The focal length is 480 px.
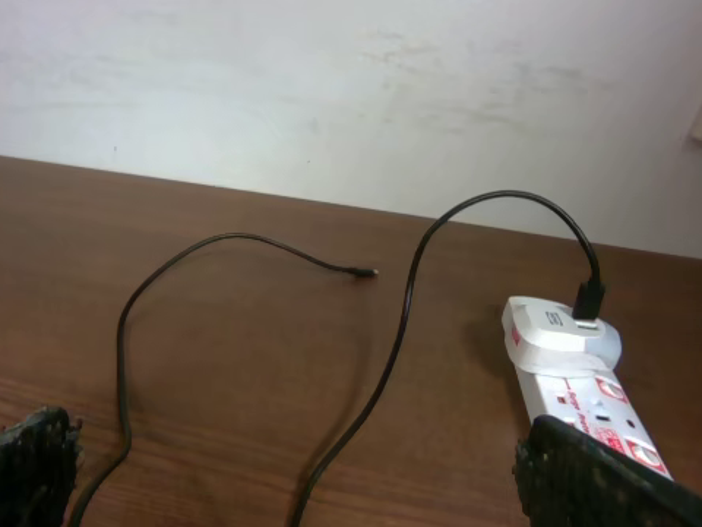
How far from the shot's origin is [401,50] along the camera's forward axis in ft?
1.761

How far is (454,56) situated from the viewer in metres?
0.538

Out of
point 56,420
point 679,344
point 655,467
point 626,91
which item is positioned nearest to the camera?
point 56,420

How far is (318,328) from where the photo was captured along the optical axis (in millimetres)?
399

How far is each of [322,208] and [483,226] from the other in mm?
209

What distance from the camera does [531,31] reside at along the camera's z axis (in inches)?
20.58

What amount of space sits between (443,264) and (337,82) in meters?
0.244

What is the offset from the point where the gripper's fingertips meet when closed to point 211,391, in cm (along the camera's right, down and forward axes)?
(-8.6, 5.4, 22.5)

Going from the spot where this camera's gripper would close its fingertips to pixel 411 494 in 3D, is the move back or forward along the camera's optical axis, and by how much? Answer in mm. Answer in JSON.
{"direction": "forward", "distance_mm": 184}

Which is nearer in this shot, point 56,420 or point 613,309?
point 56,420

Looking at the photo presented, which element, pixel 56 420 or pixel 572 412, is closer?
pixel 56 420

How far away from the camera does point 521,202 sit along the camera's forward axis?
0.614 metres

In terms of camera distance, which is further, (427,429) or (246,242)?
(246,242)

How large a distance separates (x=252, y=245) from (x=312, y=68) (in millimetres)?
221

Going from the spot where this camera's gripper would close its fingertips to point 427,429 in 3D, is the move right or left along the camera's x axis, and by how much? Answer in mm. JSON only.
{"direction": "right", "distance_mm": 60}

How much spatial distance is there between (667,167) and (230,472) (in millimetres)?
582

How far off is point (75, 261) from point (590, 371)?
44.4 centimetres

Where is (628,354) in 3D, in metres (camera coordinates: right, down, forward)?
(0.236, 0.078, 0.431)

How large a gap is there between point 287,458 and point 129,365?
0.447ft

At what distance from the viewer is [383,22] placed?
525mm

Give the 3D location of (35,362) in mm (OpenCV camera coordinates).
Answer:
(-224, 70, 315)

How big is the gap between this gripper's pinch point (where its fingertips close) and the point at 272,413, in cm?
23.1

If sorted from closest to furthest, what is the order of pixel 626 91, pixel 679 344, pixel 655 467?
pixel 655 467
pixel 679 344
pixel 626 91

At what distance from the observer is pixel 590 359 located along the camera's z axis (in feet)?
1.119

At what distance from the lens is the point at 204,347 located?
0.355 meters

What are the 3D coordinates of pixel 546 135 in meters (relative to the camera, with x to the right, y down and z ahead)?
(0.224, -0.148, 0.572)

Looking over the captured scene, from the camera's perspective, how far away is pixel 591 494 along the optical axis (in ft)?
0.256
